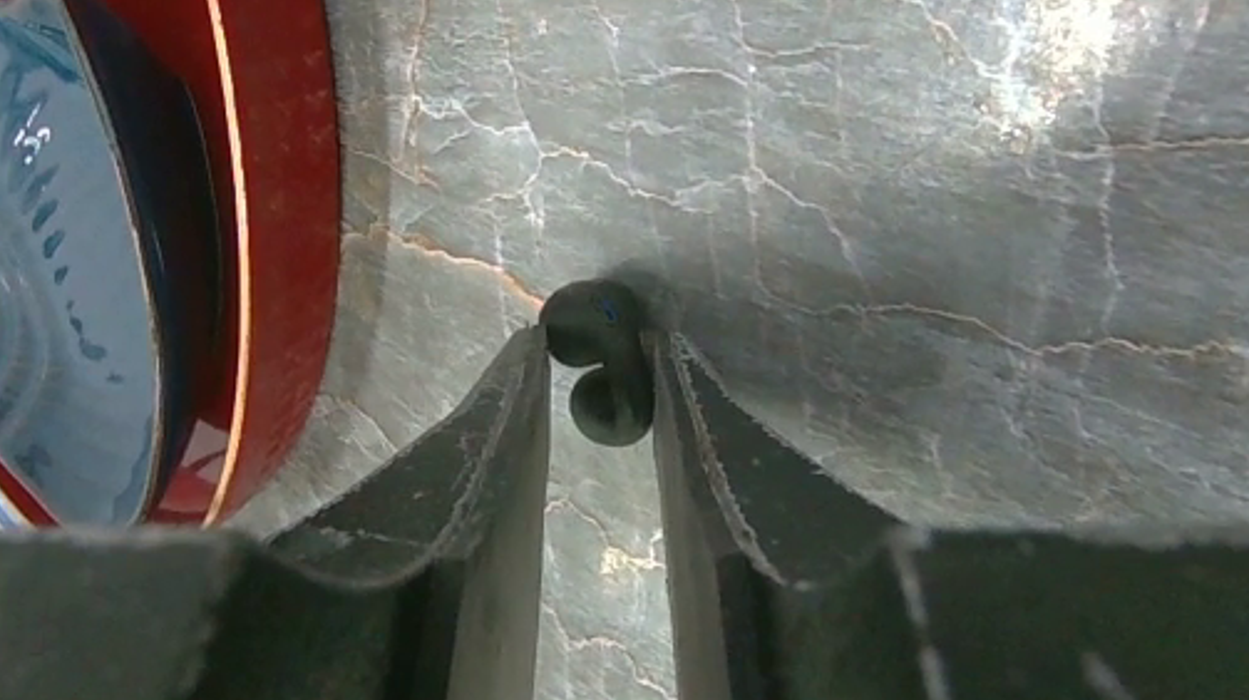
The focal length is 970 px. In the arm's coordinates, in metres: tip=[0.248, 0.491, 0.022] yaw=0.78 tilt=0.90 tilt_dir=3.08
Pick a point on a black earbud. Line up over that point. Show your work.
Black earbud: at (592, 321)
Where the gripper would land: (606, 353)
Gap right in the picture: about 0.000 m
Gap up in the picture: about 0.006 m
Picture right, in the arm's axes = (cos(yaw), sin(yaw)) = (cos(0.78), sin(0.78)) = (0.711, 0.703)
Picture up, in the arm's axes = (-sin(yaw), cos(yaw)) = (-0.703, 0.711)
Move = gap right * picture right + gap up * picture up = 0.000 * (0.711, 0.703) + 0.006 * (-0.703, 0.711) = (-0.004, 0.004) m
New position = tip + move = (0.248, 0.491) + (-0.004, 0.004) = (0.244, 0.495) m
Distance to move = sqrt((-0.004)^2 + 0.004^2) = 0.006 m
Lined up before moving (within 0.02 m)? 0.006 < 0.02, so yes
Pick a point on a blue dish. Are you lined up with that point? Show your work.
Blue dish: at (40, 147)
Where the gripper would land: (606, 353)
Gap right in the picture: about -0.194 m
Gap up in the picture: about 0.012 m
Picture right, in the arm's axes = (cos(yaw), sin(yaw)) = (cos(0.78), sin(0.78)) = (0.711, 0.703)
Picture up, in the arm's axes = (-sin(yaw), cos(yaw)) = (-0.703, 0.711)
Move = gap right * picture right + gap up * picture up = -0.194 * (0.711, 0.703) + 0.012 * (-0.703, 0.711) = (-0.146, -0.128) m
New position = tip + move = (0.248, 0.491) + (-0.146, -0.128) = (0.102, 0.363) m
Distance to move = sqrt((-0.146)^2 + (-0.128)^2) = 0.194 m
Lined up (within 0.02 m)? 0.194 >= 0.02, so no
